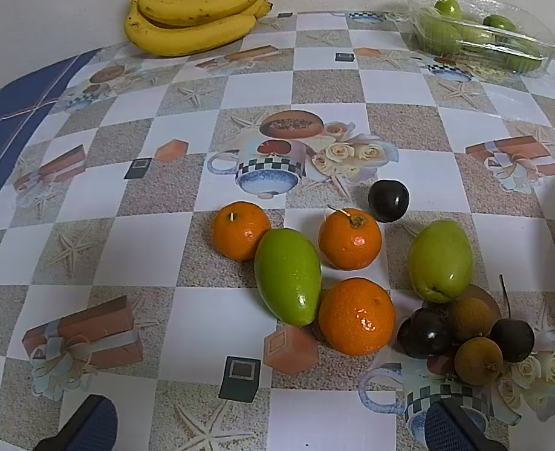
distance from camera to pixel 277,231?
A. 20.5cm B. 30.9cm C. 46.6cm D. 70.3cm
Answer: A. 20.5cm
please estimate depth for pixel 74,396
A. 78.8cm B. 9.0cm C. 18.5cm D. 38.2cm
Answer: C. 18.5cm
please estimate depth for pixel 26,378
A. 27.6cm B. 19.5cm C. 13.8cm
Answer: B. 19.5cm
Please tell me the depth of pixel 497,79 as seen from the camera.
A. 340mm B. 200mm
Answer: A. 340mm
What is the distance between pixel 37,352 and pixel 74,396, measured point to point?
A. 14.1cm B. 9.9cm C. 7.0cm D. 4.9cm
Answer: D. 4.9cm
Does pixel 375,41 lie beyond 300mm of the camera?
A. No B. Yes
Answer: B. Yes
